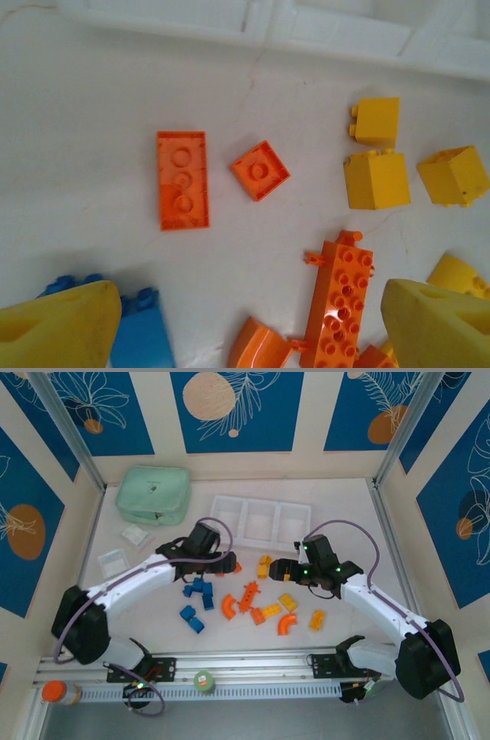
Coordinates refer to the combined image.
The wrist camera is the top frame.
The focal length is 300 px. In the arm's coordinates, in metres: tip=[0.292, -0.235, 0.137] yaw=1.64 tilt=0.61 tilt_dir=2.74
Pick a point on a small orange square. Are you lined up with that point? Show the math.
Small orange square: at (260, 169)
Going straight down, the gripper lands at: (197, 250)
Gap right in the image ~ 0.044 m
Gap up in the image ~ 0.055 m
Image right, in the arm's axes = (cos(yaw), sin(yaw)) = (cos(1.64), sin(1.64)) = (-0.069, 0.998)
Image up, in the arm's axes = (-sin(yaw), cos(yaw)) = (-0.998, -0.069)
Move = gap right * image right + gap up * image up = 0.044 * (-0.069, 0.998) + 0.055 * (-0.998, -0.069) = (-0.058, 0.040) m
Target = tip + move = (0.292, -0.235) + (-0.058, 0.040) = (0.234, -0.195) m
Length of the move = sqrt((-0.058)**2 + 0.040**2) = 0.070 m
Lined up (within 0.02 m)? 0.070 >= 0.02, so no
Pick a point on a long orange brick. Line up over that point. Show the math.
Long orange brick: at (340, 300)
Going straight down, the gripper lands at: (197, 250)
Gap right in the image ~ 0.100 m
Gap up in the image ~ -0.038 m
Image right, in the arm's axes = (cos(yaw), sin(yaw)) = (cos(1.64), sin(1.64)) = (-0.069, 0.998)
Image up, in the arm's axes = (-sin(yaw), cos(yaw)) = (-0.998, -0.069)
Move = gap right * image right + gap up * image up = 0.100 * (-0.069, 0.998) + (-0.038) * (-0.998, -0.069) = (0.031, 0.102) m
Target = tip + move = (0.292, -0.235) + (0.031, 0.102) = (0.323, -0.133) m
Length of the move = sqrt(0.031**2 + 0.102**2) = 0.107 m
Lined up already (within 0.02 m)? 0.107 >= 0.02, so no
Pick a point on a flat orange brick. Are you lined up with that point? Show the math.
Flat orange brick: at (182, 180)
Going straight down, the gripper lands at: (197, 250)
Gap right in the image ~ -0.011 m
Gap up in the image ~ 0.046 m
Image right, in the arm's axes = (cos(yaw), sin(yaw)) = (cos(1.64), sin(1.64)) = (-0.069, 0.998)
Image up, in the arm's axes = (-sin(yaw), cos(yaw)) = (-0.998, -0.069)
Move = gap right * image right + gap up * image up = -0.011 * (-0.069, 0.998) + 0.046 * (-0.998, -0.069) = (-0.045, -0.014) m
Target = tip + move = (0.292, -0.235) + (-0.045, -0.014) = (0.247, -0.249) m
Length of the move = sqrt((-0.045)**2 + (-0.014)**2) = 0.047 m
Lined up (within 0.02 m)? 0.047 >= 0.02, so no
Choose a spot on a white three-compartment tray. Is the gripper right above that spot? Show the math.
White three-compartment tray: at (344, 39)
Going straight down, the gripper lands at: (197, 250)
Gap right in the image ~ 0.095 m
Gap up in the image ~ 0.143 m
Image right, in the arm's axes = (cos(yaw), sin(yaw)) = (cos(1.64), sin(1.64)) = (-0.069, 0.998)
Image up, in the arm's axes = (-sin(yaw), cos(yaw)) = (-0.998, -0.069)
Move = gap right * image right + gap up * image up = 0.095 * (-0.069, 0.998) + 0.143 * (-0.998, -0.069) = (-0.149, 0.085) m
Target = tip + move = (0.292, -0.235) + (-0.149, 0.085) = (0.143, -0.150) m
Length of the move = sqrt((-0.149)**2 + 0.085**2) = 0.172 m
Lined up (within 0.02 m)? 0.172 >= 0.02, so no
